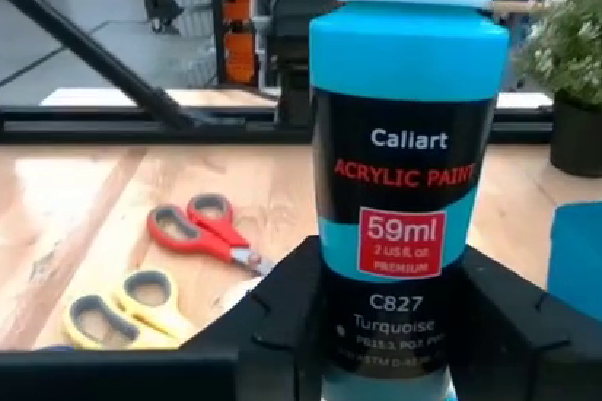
- The gripper is over the turquoise paint bottle near (407, 48) and must go to the red scissors near (209, 236). Which way across the image should it move, left or right?
- Left
- For a time-of-flight sensor at the lens, would the turquoise paint bottle near (407, 48) or the yellow scissors near (131, 318) return its echo later? Answer the yellow scissors near (131, 318) or the turquoise paint bottle near (407, 48).
- The yellow scissors
- If the image were wrongly displayed as its mirror image, which way would one look from the yellow scissors near (131, 318) to find the turquoise paint bottle near (407, 48), right or left?
- Left
- To get the yellow scissors near (131, 318) out of the picture by the shortest sideways route, do I slide it left or right?
- Left
- A time-of-flight sensor at the camera times light round trips. Which gives the longer round trip: the turquoise paint bottle near (407, 48) or the yellow scissors near (131, 318)?
- The yellow scissors
- If a curtain were drawn across the photo starting from the left edge, would the red scissors near (209, 236) be hidden before the centre is?
- Yes
